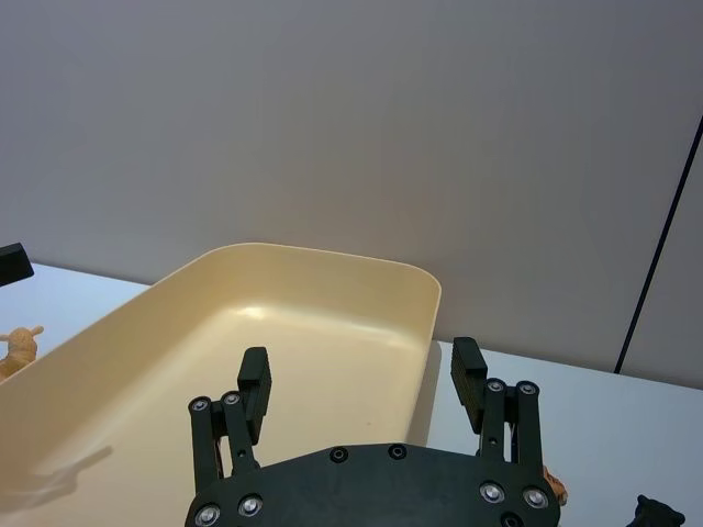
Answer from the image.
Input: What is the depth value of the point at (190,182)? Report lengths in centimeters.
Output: The estimated depth of the point at (190,182) from the camera is 47.9 cm.
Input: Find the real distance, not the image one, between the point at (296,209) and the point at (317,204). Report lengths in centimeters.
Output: The real-world distance between the point at (296,209) and the point at (317,204) is approximately 2.6 cm.
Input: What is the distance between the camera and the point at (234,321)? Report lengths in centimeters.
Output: The distance between the lens and the point at (234,321) is 47.7 cm.
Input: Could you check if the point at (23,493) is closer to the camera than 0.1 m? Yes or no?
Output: no
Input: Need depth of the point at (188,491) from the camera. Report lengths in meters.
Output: From the lens, the point at (188,491) is about 0.303 m away.
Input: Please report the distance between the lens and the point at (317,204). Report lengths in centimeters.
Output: In camera coordinates, the point at (317,204) has a depth of 44.0 cm.
